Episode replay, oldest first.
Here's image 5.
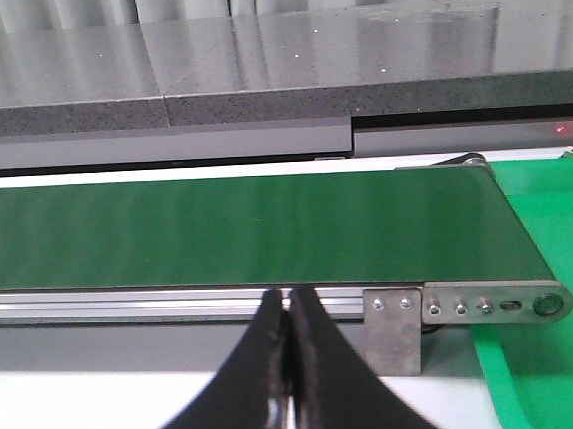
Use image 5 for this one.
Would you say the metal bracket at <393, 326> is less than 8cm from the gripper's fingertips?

nope

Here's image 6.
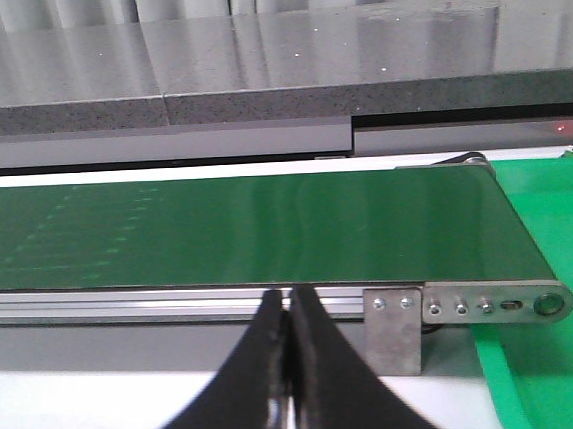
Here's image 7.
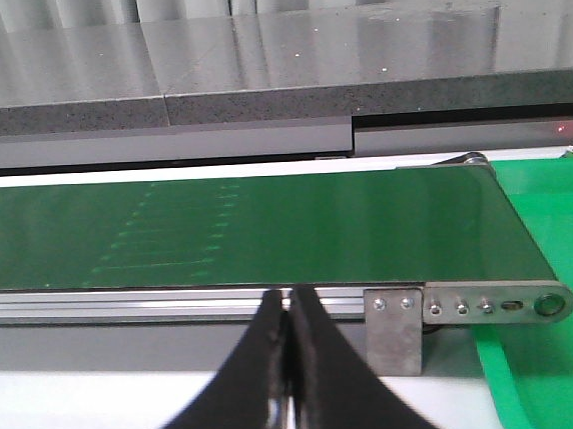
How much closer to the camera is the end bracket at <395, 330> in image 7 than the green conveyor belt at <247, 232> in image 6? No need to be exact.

5cm

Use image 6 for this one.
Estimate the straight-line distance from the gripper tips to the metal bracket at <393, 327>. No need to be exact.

20cm

